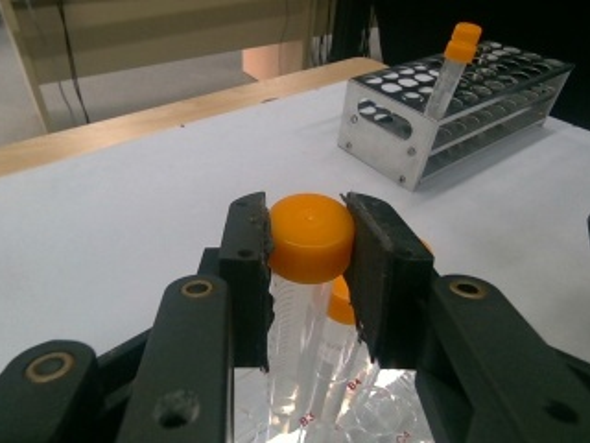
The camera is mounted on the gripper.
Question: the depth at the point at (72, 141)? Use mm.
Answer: 442

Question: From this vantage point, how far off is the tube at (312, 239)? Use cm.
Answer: 9.9

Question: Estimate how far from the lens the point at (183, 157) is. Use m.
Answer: 0.397

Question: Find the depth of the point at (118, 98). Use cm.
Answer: 201.0

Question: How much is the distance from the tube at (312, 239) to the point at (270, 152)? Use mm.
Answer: 328

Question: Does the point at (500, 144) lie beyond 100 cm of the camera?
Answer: no

